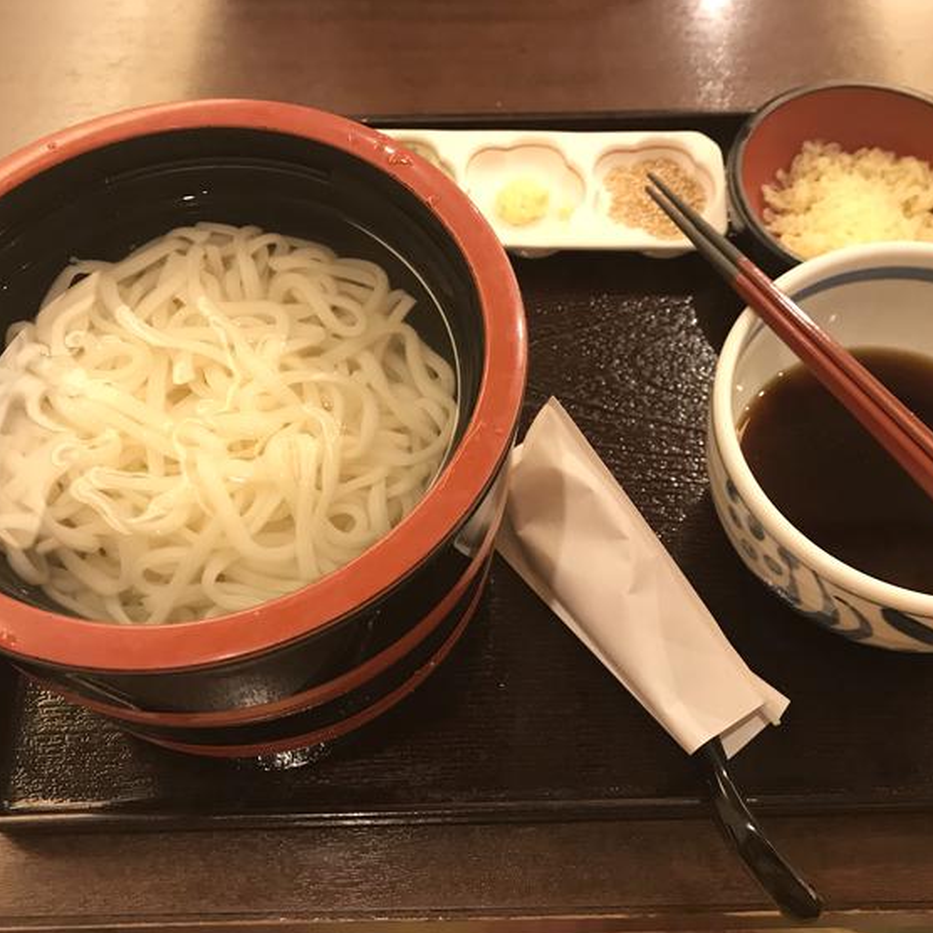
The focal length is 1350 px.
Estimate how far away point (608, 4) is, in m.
0.599
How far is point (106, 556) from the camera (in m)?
0.382
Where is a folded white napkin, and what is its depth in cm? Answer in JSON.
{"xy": [623, 591], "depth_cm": 41.1}
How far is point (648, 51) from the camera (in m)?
0.581
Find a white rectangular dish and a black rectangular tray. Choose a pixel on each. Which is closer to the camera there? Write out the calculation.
White rectangular dish: pixel (574, 183), depth ~ 52.7 cm
Black rectangular tray: pixel (561, 693), depth ~ 41.4 cm
Comparison: 41.4 < 52.7
Closer to the camera: black rectangular tray
